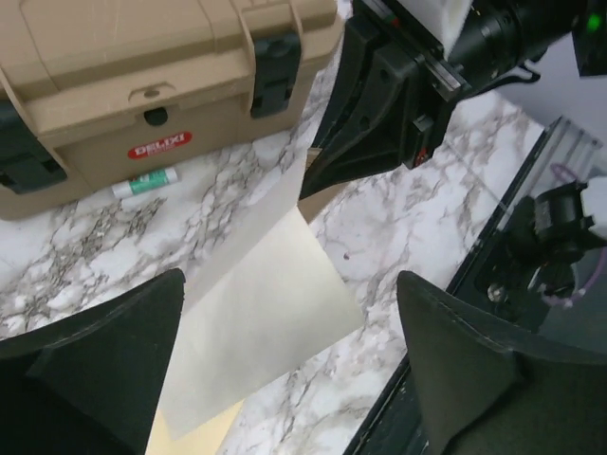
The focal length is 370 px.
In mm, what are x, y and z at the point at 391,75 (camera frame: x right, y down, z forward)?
(43, -80, 188)

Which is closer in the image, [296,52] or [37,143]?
[37,143]

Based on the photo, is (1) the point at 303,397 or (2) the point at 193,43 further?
(1) the point at 303,397

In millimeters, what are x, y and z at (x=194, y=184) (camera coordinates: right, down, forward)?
(-155, -66, 515)

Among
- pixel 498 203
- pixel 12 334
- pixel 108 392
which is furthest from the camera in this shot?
pixel 498 203

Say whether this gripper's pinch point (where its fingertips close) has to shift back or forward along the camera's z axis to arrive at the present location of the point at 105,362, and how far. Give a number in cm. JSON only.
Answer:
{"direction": "back", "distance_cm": 5.8}

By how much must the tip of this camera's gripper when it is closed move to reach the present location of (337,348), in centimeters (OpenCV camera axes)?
(4.6, 13.0, 32.5)

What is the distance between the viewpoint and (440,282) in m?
0.53

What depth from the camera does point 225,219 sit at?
50.6cm

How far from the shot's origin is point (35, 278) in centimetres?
43.5

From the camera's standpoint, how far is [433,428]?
0.356ft

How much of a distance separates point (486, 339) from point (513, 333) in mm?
10

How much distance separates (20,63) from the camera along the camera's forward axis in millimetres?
292

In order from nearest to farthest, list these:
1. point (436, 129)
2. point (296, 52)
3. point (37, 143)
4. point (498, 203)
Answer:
1. point (436, 129)
2. point (37, 143)
3. point (296, 52)
4. point (498, 203)

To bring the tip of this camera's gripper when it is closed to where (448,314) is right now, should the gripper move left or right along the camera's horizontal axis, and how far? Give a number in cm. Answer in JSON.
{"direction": "right", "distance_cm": 4.4}

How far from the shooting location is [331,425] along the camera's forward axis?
441 mm

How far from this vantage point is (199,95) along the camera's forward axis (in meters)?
0.37

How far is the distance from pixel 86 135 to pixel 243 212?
0.712 feet

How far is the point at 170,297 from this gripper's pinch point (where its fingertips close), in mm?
45

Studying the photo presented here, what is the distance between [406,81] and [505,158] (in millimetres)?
538

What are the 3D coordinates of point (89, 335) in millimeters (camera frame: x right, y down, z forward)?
(-50, 24, 85)

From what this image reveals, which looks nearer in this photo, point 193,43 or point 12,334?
point 193,43

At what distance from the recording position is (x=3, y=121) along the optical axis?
293mm

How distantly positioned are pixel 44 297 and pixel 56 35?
28.8cm

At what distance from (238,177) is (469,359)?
0.48 m

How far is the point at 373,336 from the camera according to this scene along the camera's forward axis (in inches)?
19.23

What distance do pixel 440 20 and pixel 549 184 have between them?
1.908 feet
